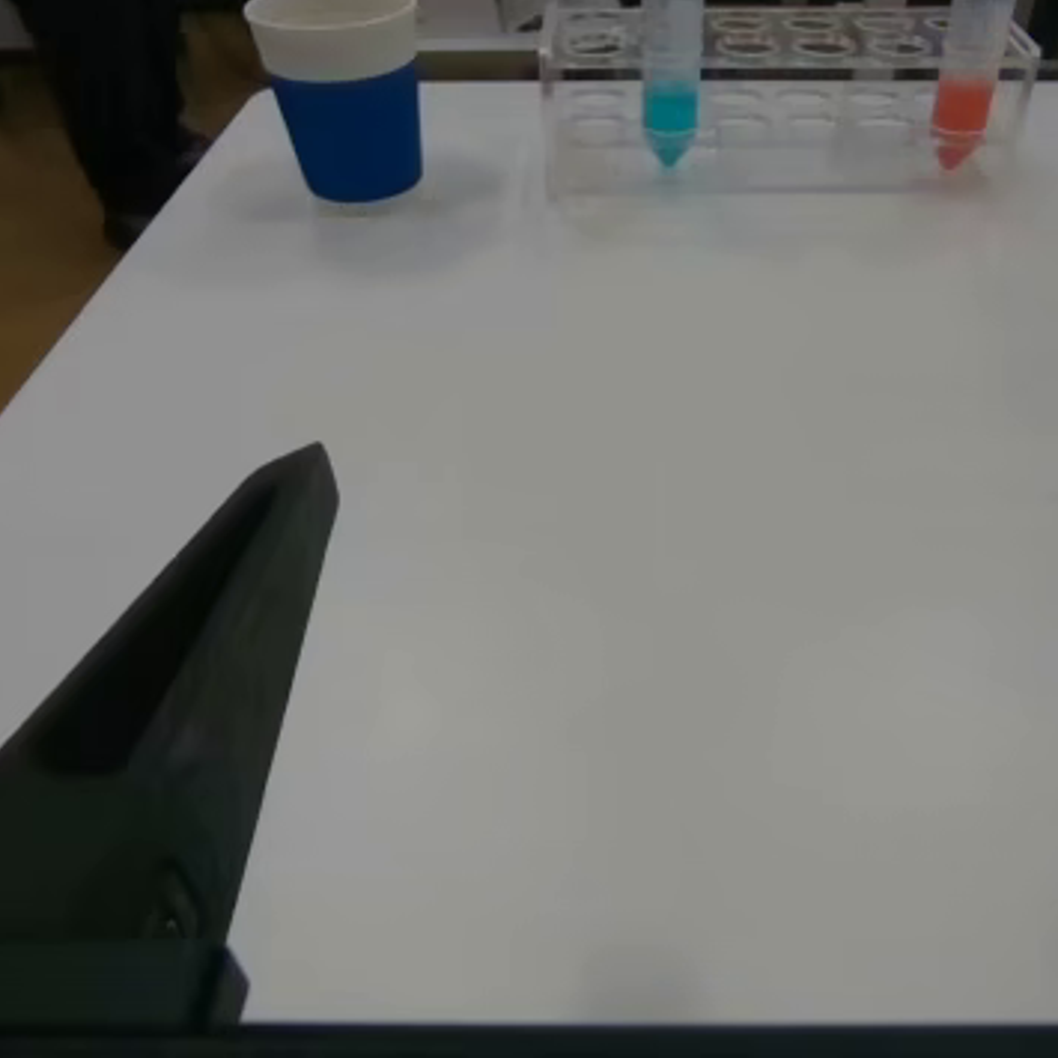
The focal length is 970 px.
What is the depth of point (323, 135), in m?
0.449
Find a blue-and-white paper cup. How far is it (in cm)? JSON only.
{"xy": [332, 31], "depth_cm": 41.1}
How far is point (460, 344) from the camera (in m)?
0.395
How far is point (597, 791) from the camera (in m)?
0.249
